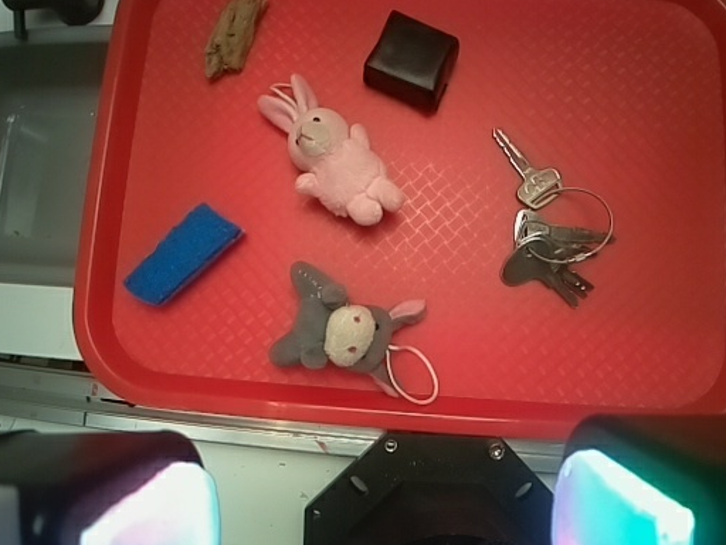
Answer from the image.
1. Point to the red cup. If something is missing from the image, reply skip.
skip
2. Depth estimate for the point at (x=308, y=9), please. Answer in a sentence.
The camera is 30.8 centimetres from the point at (x=308, y=9).
